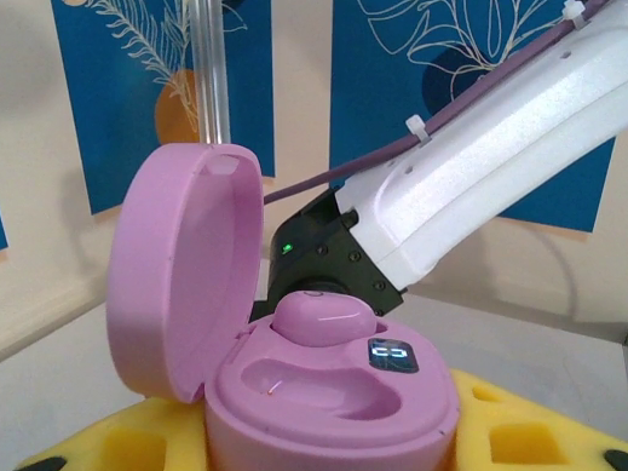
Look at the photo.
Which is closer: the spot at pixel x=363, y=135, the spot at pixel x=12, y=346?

the spot at pixel x=12, y=346

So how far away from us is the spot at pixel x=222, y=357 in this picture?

about 8.4 centimeters

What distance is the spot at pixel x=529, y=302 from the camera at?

about 73.4 centimeters

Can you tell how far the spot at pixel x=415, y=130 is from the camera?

about 25.4 centimeters

